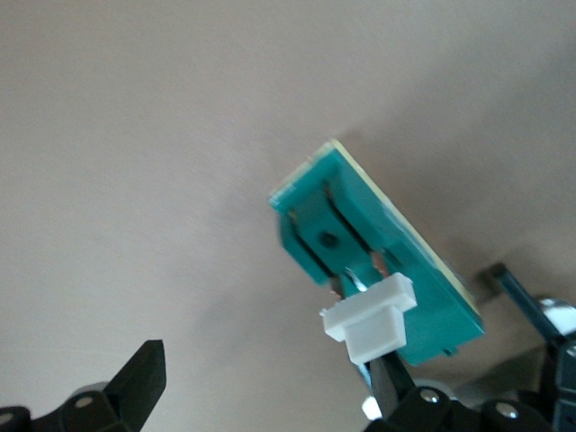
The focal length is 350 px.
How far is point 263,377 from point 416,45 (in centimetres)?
23.1

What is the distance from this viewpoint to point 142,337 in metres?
0.270

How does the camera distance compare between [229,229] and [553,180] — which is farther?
[229,229]

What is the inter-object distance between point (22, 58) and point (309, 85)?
0.583 ft

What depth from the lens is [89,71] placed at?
0.201 m

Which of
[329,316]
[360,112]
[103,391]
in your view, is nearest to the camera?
[103,391]

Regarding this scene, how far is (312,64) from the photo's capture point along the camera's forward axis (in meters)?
0.171

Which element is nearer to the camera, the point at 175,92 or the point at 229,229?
the point at 175,92

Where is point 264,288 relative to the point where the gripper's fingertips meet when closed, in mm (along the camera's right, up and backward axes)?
(-6, 14, -61)

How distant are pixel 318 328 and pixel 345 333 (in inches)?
3.41

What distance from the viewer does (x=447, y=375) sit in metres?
0.215

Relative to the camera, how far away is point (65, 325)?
0.288m

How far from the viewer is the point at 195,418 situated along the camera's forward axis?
11.44 inches

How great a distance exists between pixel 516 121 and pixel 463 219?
52mm

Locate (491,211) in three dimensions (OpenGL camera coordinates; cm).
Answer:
(10.2, 0.3, -17.5)

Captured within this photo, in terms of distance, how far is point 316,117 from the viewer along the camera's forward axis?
0.179 metres

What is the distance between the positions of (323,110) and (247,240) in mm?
90

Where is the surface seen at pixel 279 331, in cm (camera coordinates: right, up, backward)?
(-0.7, -7.7, -23.5)

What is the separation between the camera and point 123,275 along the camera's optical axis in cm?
25.2

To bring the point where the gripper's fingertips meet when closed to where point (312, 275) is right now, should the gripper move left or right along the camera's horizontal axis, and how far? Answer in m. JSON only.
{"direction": "right", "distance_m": 0.021}

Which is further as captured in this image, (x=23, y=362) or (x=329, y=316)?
(x=23, y=362)

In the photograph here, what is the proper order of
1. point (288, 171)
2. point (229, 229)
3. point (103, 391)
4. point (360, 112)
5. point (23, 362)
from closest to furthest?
1. point (103, 391)
2. point (360, 112)
3. point (288, 171)
4. point (229, 229)
5. point (23, 362)

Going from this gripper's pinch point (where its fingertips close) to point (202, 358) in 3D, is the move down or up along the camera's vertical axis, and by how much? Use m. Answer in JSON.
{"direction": "down", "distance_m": 0.047}

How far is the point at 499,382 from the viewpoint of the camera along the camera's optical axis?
0.684 ft

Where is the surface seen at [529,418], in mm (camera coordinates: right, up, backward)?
(63, -53, -91)

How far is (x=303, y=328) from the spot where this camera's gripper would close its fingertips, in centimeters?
7.0

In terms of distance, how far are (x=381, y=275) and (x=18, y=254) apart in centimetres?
27.8
